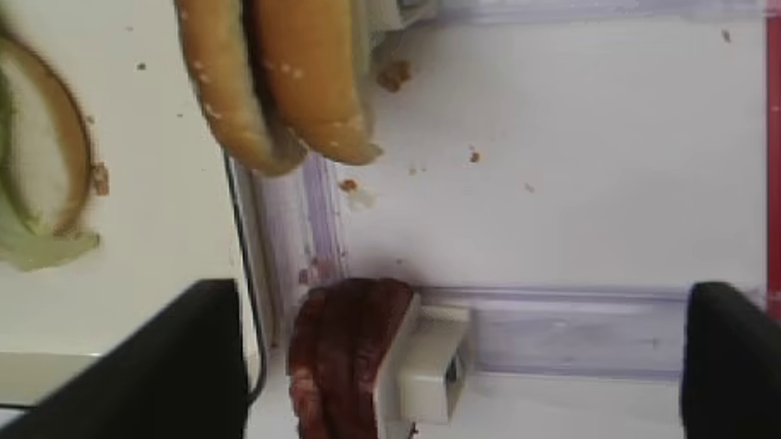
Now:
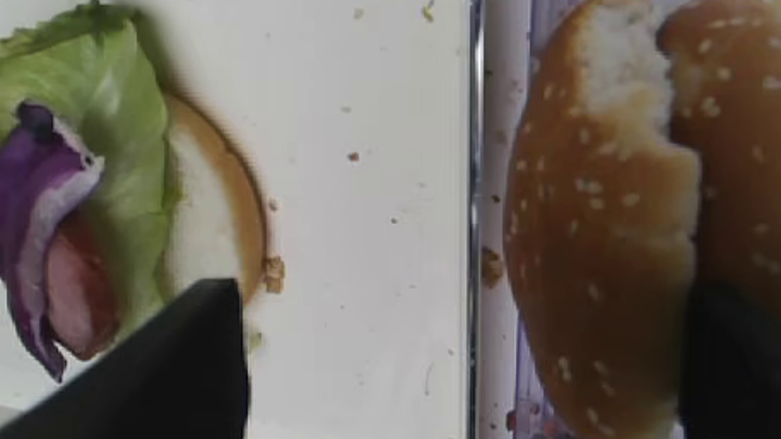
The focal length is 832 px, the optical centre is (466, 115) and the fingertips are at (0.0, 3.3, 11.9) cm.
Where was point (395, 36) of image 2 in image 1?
out of view
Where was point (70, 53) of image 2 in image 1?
out of view
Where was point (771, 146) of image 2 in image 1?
out of view
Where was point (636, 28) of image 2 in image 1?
out of view
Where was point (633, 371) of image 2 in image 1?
[215, 60]
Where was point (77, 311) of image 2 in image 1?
out of view
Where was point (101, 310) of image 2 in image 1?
out of view
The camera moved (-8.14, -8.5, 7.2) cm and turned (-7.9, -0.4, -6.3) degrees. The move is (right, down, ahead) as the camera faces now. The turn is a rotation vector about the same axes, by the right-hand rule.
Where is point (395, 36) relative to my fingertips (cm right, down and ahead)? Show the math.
In image 1: out of view, so can't triangulate
Depth by eye ≈ 21.5 cm
Right of the camera = (x − centre x) × depth ÷ focal length = (395 − 466) × 21.5 ÷ 832 = -1.8 cm
Down from the camera = (y − centre y) × depth ÷ focal length = (36 − 115) × 21.5 ÷ 832 = -2.0 cm
Offset = (right, down, depth) − fingertips = (-1.8, -2.0, 21.5) − (0.0, 3.3, 11.9) = (-1.8, -5.3, 9.6) cm
Between the fingers? no
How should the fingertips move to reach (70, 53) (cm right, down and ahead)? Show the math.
In image 1: out of view, so can't triangulate
Depth by eye ≈ 21.5 cm
Right of the camera = (x − centre x) × depth ÷ focal length = (70 − 466) × 21.5 ÷ 832 = -10.2 cm
Down from the camera = (y − centre y) × depth ÷ focal length = (53 − 115) × 21.5 ÷ 832 = -1.6 cm
Offset = (right, down, depth) − fingertips = (-10.2, -1.6, 21.5) − (0.0, 3.3, 11.9) = (-10.2, -4.9, 9.6) cm
Between the fingers? no
